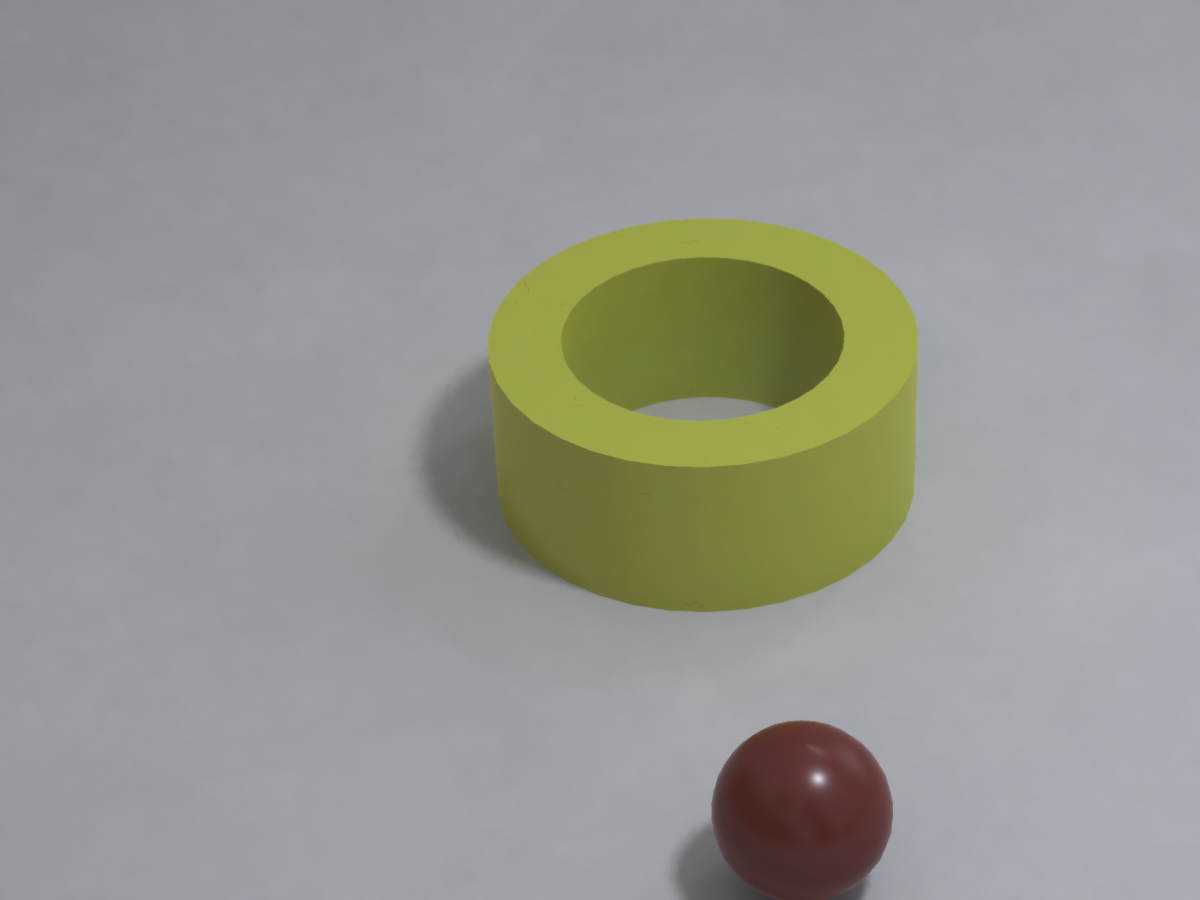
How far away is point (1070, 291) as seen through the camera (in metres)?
1.005

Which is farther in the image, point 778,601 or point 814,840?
point 778,601

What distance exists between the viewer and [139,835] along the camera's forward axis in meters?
0.833

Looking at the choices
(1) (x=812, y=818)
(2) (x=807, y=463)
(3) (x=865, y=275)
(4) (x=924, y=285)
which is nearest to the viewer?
(1) (x=812, y=818)

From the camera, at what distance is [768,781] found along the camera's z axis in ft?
2.568

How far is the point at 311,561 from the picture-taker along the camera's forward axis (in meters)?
0.916

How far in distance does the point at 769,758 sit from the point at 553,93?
375 mm

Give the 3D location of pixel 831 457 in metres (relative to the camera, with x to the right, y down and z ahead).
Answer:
(0.060, 0.002, 0.875)

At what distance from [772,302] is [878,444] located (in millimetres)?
73

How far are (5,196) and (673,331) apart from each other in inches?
9.49

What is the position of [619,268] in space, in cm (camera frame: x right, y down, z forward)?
(0.5, -5.0, 93.7)

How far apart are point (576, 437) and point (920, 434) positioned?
0.122 m

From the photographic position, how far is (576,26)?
1.140 m

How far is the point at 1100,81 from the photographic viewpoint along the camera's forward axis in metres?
1.099

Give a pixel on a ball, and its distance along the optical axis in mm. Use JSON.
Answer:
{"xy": [802, 811], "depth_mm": 779}

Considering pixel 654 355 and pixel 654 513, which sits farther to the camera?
pixel 654 355

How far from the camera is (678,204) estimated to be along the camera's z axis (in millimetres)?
1050

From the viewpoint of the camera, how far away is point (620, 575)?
89.2 cm
